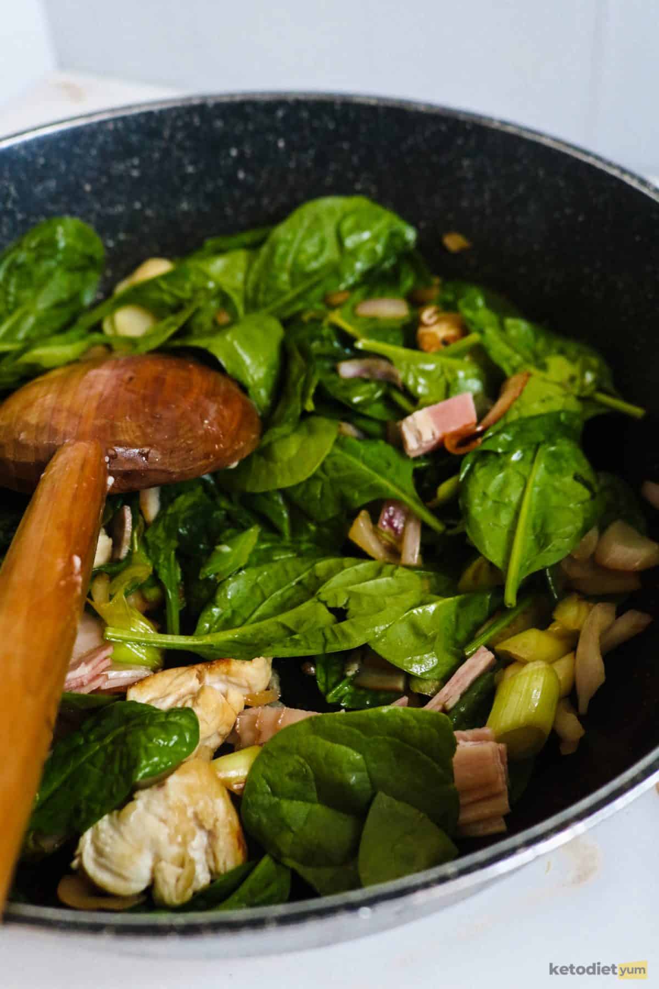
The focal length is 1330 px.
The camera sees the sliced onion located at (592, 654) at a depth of 41.8 cm.
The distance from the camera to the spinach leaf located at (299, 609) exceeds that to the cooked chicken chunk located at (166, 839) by 6.2 cm.
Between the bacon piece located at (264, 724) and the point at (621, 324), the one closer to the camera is the bacon piece located at (264, 724).
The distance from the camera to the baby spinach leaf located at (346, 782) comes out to 37.8 cm.
